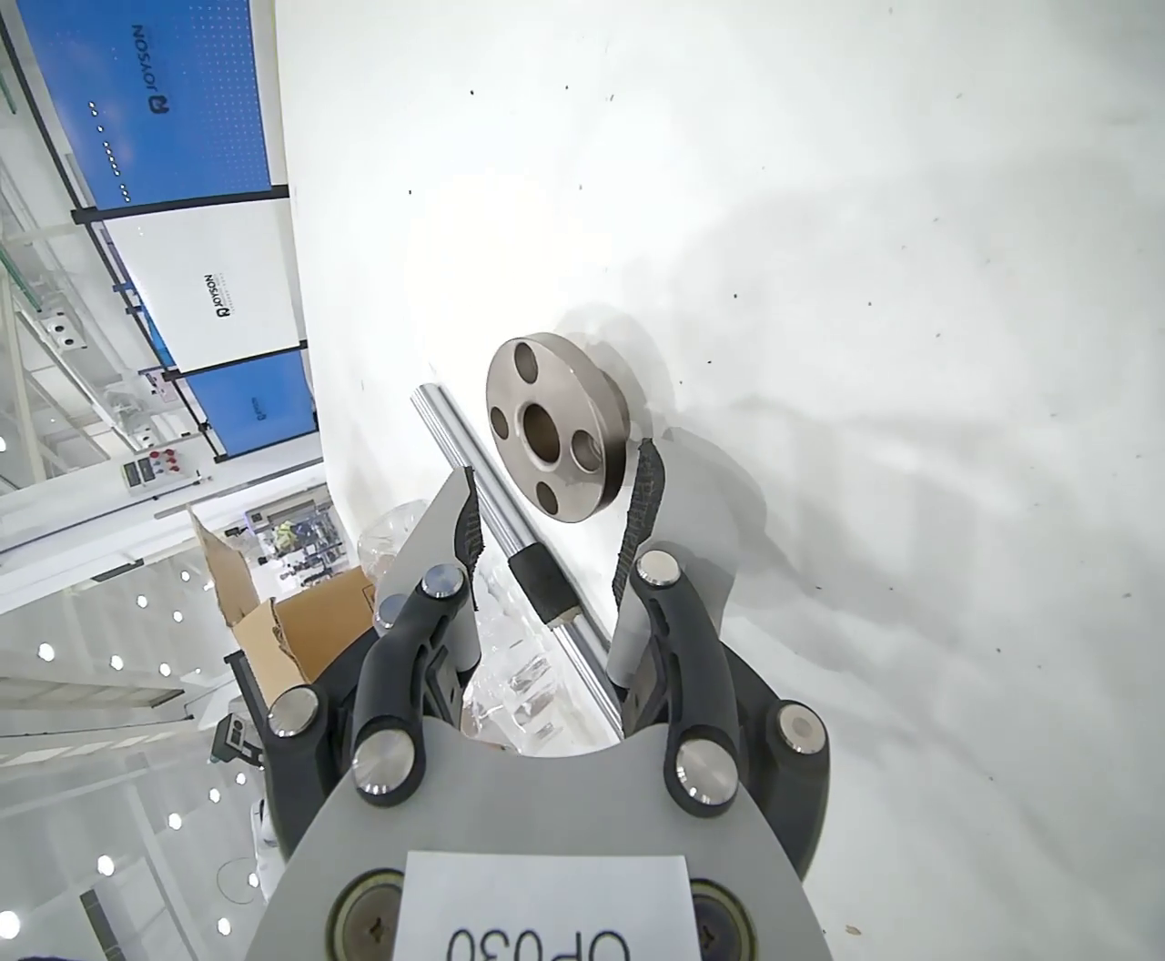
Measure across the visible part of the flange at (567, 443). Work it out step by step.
Actual size: about 5.1 cm
Edges: (531, 335), (592, 516)
Apparent size = sqrt((592 - 531)^2 + (516 - 335)^2) = 191 px
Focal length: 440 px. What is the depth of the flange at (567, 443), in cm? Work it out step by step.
Depth = focal length * actual size / apparent size = 440 * 5.1 / 191 = 11.7 cm
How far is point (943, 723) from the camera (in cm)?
8.2
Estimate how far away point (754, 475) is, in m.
0.099
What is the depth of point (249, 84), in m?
2.108
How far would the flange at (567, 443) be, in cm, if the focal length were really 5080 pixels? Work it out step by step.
Depth = focal length * actual size / apparent size = 5080 * 5.1 / 191 = 135.6 cm
